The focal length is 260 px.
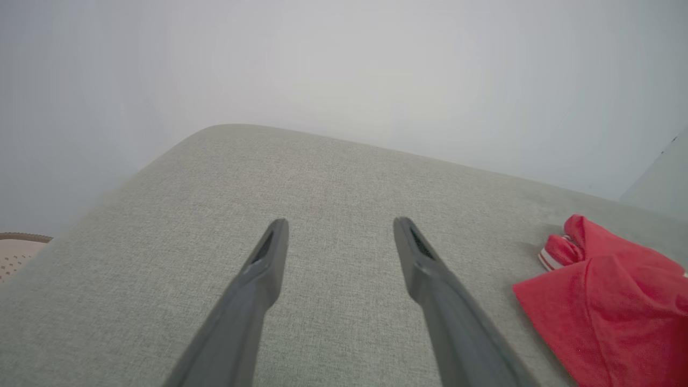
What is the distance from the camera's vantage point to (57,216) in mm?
624

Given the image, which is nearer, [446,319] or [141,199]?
[446,319]

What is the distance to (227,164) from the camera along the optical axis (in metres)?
0.371

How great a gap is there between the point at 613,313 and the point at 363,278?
197 mm

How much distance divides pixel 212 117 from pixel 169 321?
0.557 meters

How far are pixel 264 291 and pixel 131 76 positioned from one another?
752 mm

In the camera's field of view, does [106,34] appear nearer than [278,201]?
No

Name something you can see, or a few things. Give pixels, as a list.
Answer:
- garment [608,290]

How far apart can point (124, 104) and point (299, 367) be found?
0.744 m

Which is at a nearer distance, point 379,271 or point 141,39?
point 379,271

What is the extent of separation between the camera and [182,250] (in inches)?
9.59

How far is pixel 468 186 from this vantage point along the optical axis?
0.397 metres

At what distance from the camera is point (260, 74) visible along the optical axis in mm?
574

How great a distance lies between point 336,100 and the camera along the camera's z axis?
0.595m

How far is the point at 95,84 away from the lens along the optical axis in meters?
0.580

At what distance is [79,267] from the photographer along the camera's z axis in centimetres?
22.0

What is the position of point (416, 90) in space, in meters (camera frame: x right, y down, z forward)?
(0.162, -0.209, 0.568)

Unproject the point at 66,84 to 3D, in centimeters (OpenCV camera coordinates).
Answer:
(-59.2, -22.1, 53.4)
